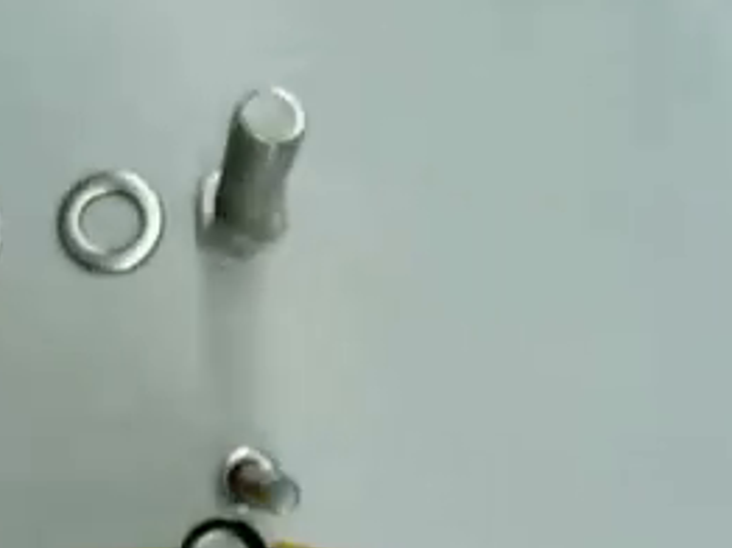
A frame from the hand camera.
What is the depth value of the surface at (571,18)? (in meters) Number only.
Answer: 0.288
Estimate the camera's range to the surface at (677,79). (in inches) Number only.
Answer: 12.1
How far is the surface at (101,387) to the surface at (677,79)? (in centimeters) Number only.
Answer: 34.2
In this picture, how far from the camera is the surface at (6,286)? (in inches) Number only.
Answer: 6.6
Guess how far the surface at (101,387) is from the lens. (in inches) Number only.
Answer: 6.6
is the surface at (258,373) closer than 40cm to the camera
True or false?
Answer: true
